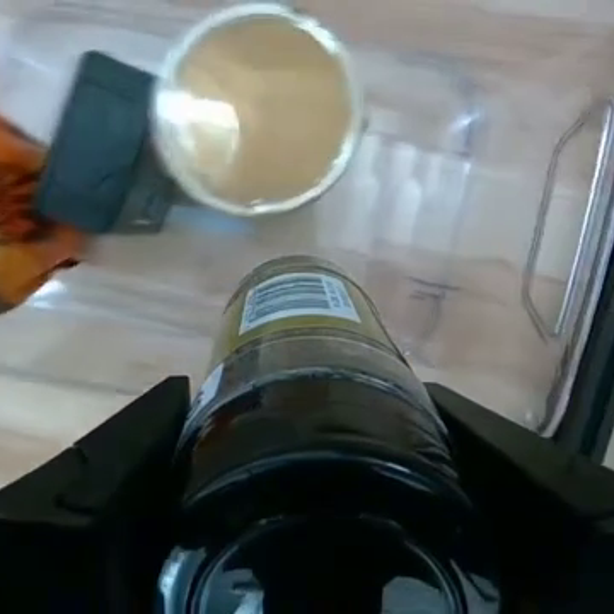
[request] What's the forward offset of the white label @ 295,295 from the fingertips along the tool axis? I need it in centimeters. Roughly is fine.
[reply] Approx. 1 centimeter
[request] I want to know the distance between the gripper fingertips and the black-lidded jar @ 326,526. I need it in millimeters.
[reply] Approx. 48 millimeters
